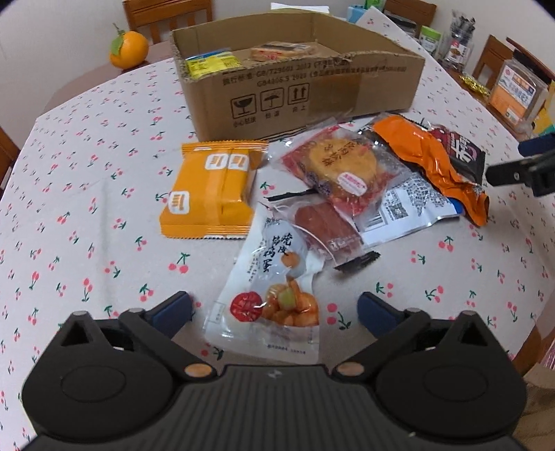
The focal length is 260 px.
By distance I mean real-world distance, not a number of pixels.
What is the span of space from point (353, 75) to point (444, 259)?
6.87 inches

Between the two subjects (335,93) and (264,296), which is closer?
(264,296)

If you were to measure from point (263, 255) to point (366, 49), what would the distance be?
0.326 m

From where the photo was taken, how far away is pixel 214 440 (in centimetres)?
3.7

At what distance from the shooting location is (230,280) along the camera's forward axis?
14.3cm

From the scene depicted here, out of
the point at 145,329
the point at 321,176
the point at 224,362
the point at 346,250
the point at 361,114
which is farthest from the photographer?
the point at 361,114

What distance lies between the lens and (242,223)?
16.4 centimetres

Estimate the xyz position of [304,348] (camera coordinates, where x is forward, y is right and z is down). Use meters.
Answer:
(0.127, 0.016, 0.061)

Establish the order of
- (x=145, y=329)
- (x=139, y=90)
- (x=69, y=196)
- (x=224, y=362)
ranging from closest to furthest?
(x=145, y=329), (x=224, y=362), (x=69, y=196), (x=139, y=90)

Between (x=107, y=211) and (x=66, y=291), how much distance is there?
0.077 meters

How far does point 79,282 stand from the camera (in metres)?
0.153

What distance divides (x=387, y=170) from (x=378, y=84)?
10.4 centimetres

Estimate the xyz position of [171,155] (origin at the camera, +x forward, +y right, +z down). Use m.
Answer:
(0.219, -0.095, -0.072)

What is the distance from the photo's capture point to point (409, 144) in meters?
0.194

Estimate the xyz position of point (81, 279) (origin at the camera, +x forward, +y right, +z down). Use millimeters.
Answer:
(155, -147, 35)

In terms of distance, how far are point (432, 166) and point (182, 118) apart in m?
0.254

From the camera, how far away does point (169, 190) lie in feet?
0.648

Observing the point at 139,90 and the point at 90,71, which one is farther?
the point at 90,71

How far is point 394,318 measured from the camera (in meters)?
0.098

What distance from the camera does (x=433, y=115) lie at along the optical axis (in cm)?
26.9

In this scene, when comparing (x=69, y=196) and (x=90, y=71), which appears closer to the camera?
(x=69, y=196)

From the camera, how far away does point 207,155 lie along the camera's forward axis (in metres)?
0.177

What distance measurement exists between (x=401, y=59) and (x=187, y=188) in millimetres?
235
